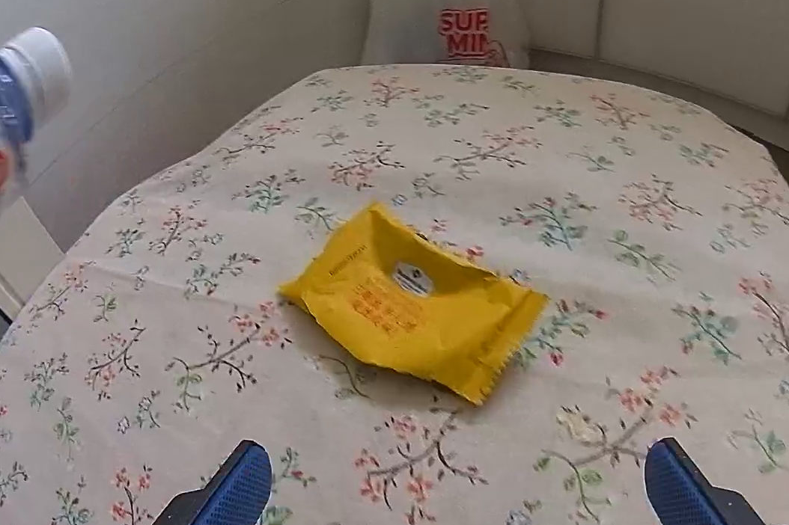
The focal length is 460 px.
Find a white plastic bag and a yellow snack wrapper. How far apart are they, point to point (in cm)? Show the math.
White plastic bag: pixel (442, 1), depth ≈ 62.3 cm
Yellow snack wrapper: pixel (412, 304), depth ≈ 22.8 cm
Difference in the image plane ≈ 50.7 cm
Depth difference = 62.3 - 22.8 = 39.5 cm
Total distance = √(difference in the image plane² + depth difference²) = √(50.7² + 39.5²) = 64.3 cm
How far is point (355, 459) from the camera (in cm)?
19.1
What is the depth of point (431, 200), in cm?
28.8
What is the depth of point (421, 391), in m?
0.209
